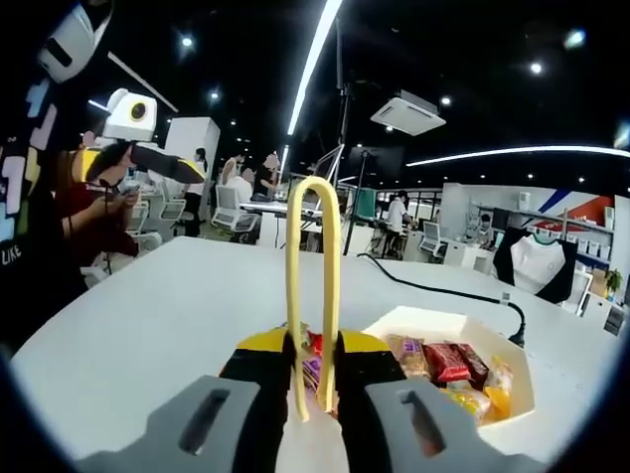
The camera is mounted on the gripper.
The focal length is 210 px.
Input: Which object lies further away from the lens, the surface at (174, 106) or the shallow white cardboard container at pixel (465, 327)?
Output: The surface at (174, 106)
Input: Which object lies further away from the lens, the surface at (230, 312) or the surface at (171, 103)?
Output: The surface at (171, 103)
Input: Which object lies further away from the lens, the surface at (377, 353) or the surface at (423, 213)?
Output: The surface at (423, 213)
Input: Which object lies further away from the lens, the surface at (389, 117) or the surface at (292, 253)?
Output: The surface at (389, 117)
